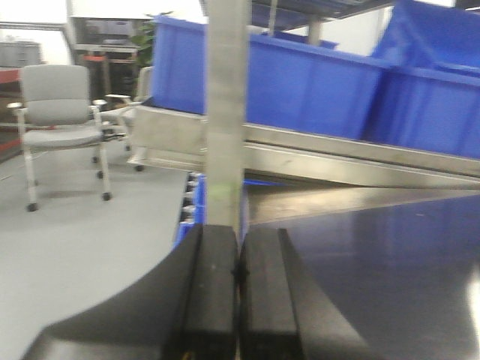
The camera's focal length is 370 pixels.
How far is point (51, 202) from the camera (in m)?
2.435
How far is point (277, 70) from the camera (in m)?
0.728
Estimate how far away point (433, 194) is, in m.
0.642
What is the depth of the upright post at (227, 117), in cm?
57.9
